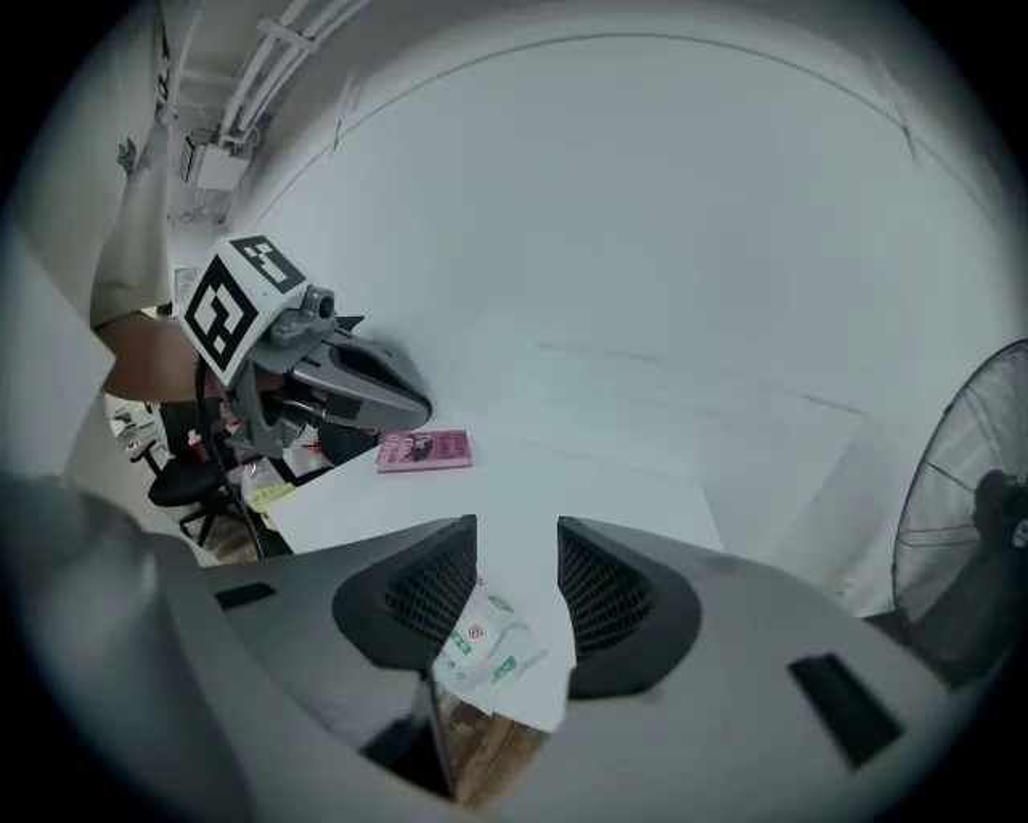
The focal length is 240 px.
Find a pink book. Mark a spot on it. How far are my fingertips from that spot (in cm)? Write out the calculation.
Where the fingertips would meet: pixel (501, 519), depth ~ 10.7 cm
Pink book: pixel (424, 450), depth ~ 65.9 cm
Forward = object depth - fingertip depth = 65.9 - 10.7 = 55.2 cm
Right of the fingertips ~ -25.4 cm
Down from the fingertips ~ 7.6 cm
Straight-line distance = sqrt(forward**2 + right**2 + down**2) = sqrt(55.2**2 + (-25.4)**2 + 7.6**2) = 61.2 cm
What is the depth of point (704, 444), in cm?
56.4
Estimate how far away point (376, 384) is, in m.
0.173
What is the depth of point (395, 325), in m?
0.888
